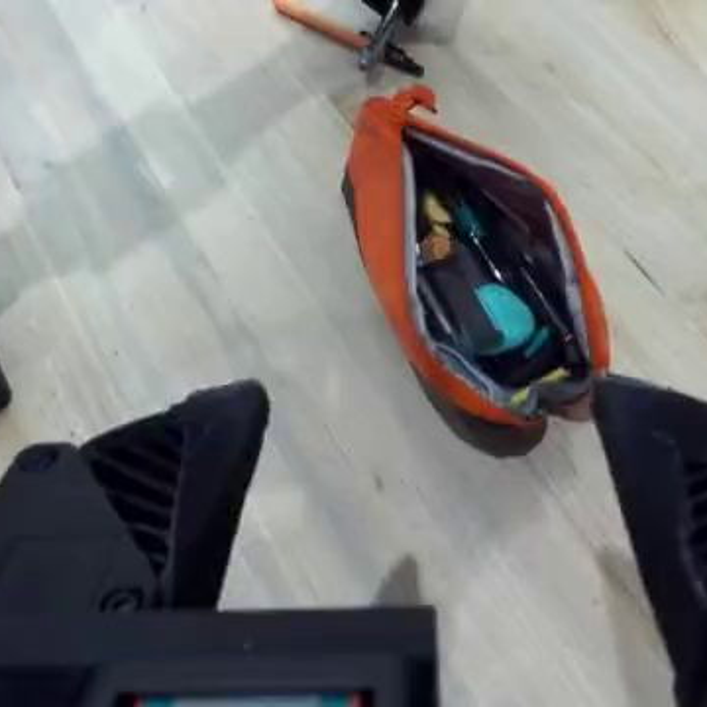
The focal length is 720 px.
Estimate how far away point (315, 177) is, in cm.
50.6
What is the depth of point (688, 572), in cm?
11.4
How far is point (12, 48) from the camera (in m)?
0.587
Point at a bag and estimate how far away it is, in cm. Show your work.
Location: (470, 254)
Edges: (392, 97), (551, 413)
Size in pixels = sqrt((551 - 392)^2 + (413 - 97)^2) = 354 px
Actual size ≈ 20.1 cm
Depth = focal length * actual size / size in pixels = 720 * 20.1 / 354 = 40.9 cm
